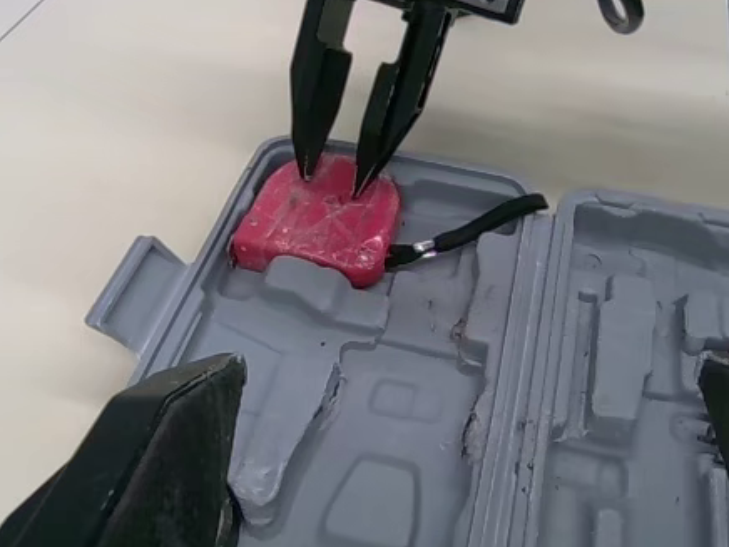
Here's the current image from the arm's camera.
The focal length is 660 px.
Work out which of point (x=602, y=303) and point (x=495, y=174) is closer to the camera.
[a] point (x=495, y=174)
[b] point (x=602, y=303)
[b] point (x=602, y=303)
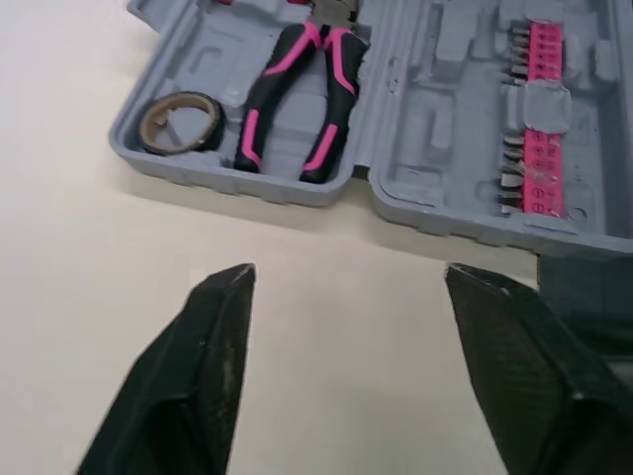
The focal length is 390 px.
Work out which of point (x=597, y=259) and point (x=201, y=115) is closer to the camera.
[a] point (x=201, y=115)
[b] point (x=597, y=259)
[b] point (x=597, y=259)
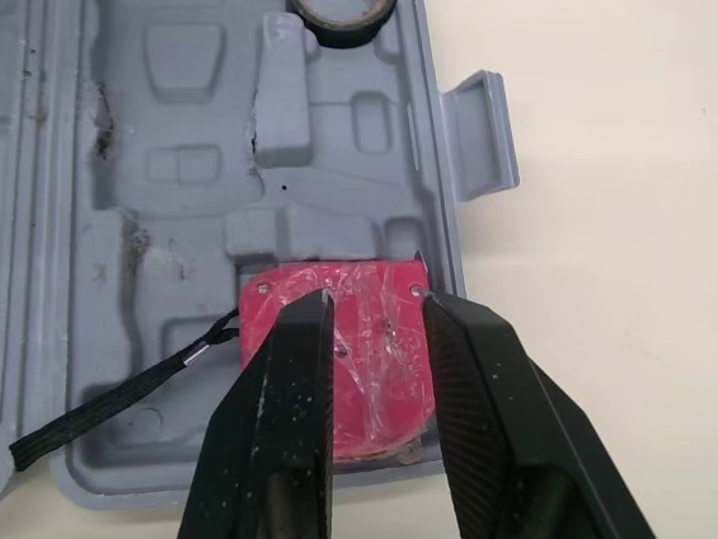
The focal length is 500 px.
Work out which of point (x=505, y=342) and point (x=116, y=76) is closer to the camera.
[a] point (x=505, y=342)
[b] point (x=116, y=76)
[a] point (x=505, y=342)
